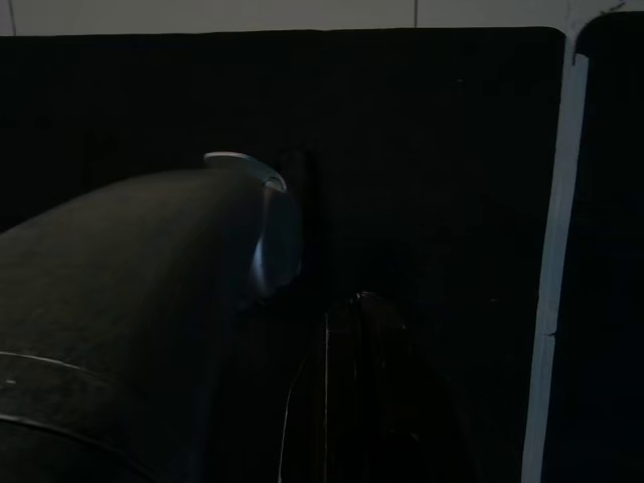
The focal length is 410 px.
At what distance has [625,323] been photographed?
55.2cm

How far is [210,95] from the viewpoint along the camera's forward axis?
554mm

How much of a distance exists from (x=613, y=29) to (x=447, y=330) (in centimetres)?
43.1

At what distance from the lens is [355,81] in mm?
537

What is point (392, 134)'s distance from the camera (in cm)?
54.3

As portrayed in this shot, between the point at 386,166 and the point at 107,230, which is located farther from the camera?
the point at 386,166

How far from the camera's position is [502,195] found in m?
0.545

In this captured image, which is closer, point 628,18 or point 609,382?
point 628,18

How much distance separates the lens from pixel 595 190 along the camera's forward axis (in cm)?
52.8

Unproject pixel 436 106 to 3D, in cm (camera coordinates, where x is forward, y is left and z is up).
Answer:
(53.4, -15.0, 17.1)

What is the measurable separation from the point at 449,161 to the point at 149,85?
0.421 m

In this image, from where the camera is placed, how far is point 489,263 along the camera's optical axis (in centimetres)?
56.1

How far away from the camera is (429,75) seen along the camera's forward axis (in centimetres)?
53.0

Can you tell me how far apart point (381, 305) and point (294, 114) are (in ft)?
1.620

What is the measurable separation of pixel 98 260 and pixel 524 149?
55.1 centimetres

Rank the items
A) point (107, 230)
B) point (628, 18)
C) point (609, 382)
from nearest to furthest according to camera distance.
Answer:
point (107, 230), point (628, 18), point (609, 382)

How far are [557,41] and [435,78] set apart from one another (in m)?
0.153

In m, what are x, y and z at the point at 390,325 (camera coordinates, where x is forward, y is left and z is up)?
(0.083, -0.014, -0.018)

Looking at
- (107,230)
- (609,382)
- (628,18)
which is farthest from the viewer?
(609,382)

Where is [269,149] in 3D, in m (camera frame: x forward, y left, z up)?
(0.555, 0.072, 0.119)

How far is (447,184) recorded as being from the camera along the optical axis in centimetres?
54.8

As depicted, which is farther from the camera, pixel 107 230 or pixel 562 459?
pixel 562 459

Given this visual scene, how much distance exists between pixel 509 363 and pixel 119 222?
1.960ft
